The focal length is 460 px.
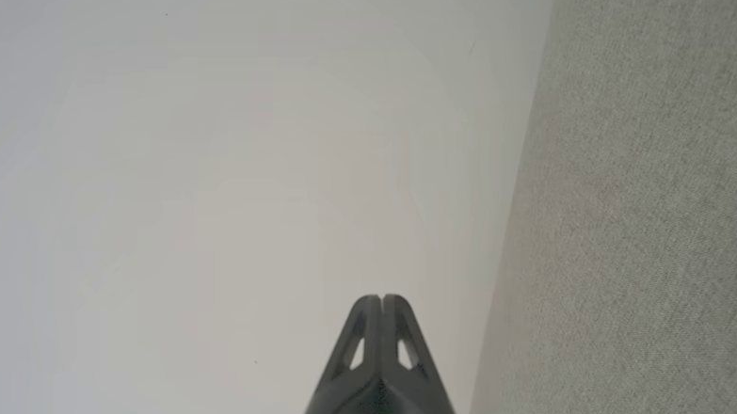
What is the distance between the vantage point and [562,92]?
11.84 inches

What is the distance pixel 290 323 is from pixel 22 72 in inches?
16.66

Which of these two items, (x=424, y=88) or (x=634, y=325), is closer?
(x=634, y=325)

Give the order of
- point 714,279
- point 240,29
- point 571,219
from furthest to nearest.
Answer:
point 240,29 → point 571,219 → point 714,279

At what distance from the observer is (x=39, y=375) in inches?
25.00

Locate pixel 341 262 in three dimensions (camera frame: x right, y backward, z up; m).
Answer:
(-0.035, -0.593, -0.071)

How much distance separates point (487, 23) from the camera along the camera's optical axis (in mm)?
517

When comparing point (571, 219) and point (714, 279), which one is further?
point (571, 219)

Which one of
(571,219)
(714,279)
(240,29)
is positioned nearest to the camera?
(714,279)

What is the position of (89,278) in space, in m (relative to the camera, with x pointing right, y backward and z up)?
(-0.358, -0.595, -0.093)

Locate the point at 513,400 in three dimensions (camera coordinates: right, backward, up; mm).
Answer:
(118, -370, -158)

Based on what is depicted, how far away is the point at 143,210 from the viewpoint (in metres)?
0.569

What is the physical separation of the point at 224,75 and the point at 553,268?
404 millimetres

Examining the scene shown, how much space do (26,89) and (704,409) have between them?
0.643m

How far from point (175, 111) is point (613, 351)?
49.2 cm

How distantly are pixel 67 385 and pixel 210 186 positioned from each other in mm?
369

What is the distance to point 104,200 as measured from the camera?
0.562 m

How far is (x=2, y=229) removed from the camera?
0.564 meters

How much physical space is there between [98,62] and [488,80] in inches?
16.92

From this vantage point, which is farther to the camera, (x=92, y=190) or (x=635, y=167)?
(x=92, y=190)

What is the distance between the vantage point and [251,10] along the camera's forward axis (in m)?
0.499

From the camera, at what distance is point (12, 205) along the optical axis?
0.555 m

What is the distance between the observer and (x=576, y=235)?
0.877 feet
